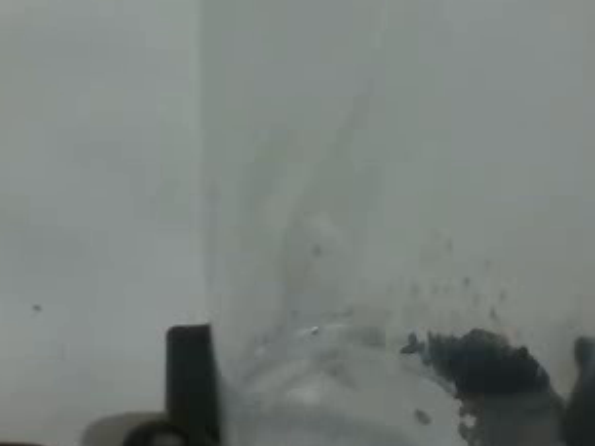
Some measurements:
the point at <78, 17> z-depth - 30.7 cm
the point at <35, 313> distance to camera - 24.9 cm
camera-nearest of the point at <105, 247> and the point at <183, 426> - The point at <183, 426>
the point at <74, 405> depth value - 23.6 cm
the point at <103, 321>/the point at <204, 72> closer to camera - The point at <103, 321>
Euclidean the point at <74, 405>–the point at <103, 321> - 2.0 cm
